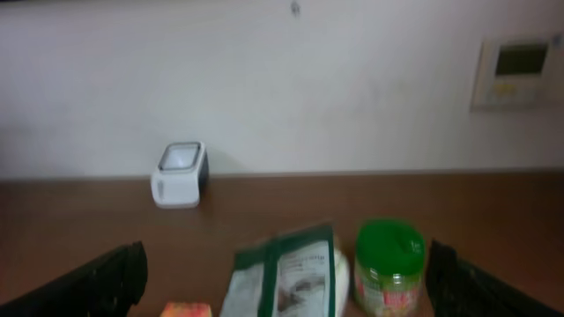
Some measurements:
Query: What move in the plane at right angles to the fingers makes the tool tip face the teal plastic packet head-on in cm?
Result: 0.3 to the right and 17.0 down
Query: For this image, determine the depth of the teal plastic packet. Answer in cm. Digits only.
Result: 30.1
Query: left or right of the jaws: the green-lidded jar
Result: right
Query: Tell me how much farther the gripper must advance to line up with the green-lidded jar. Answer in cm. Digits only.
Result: 15.3
